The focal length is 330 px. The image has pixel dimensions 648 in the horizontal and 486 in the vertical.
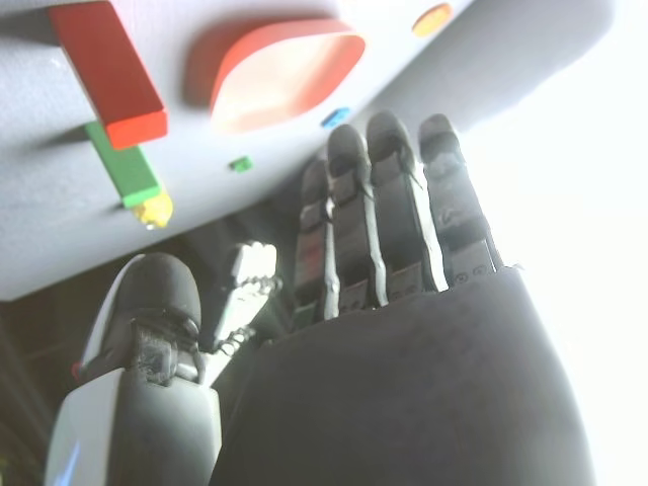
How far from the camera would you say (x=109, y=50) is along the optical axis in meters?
0.15

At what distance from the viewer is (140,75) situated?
0.520 feet

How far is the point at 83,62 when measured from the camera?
151 mm

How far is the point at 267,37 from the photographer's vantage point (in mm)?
236

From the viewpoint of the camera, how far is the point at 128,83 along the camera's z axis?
0.16m
